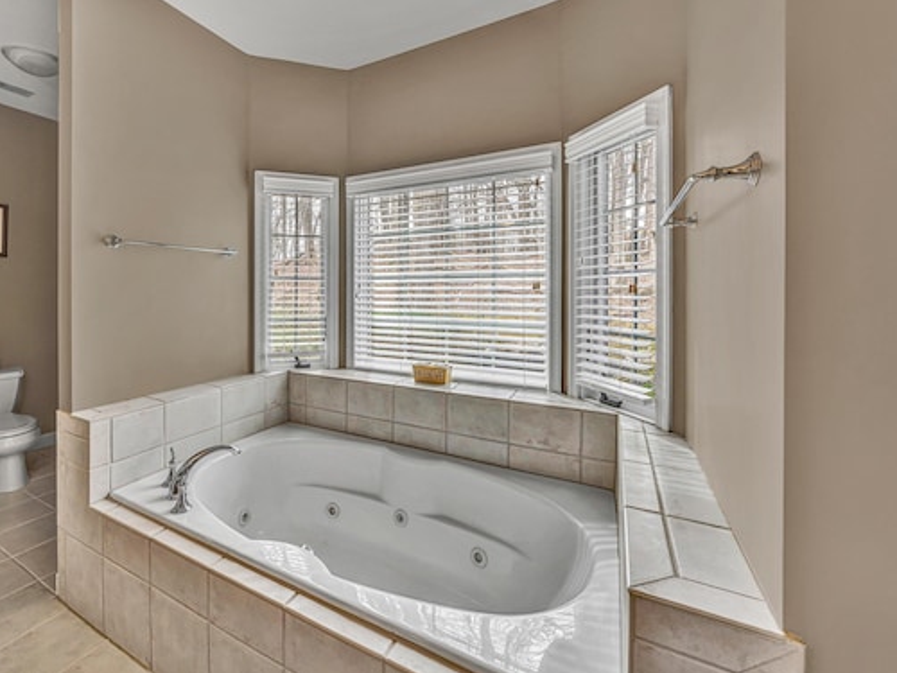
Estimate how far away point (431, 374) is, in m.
2.281
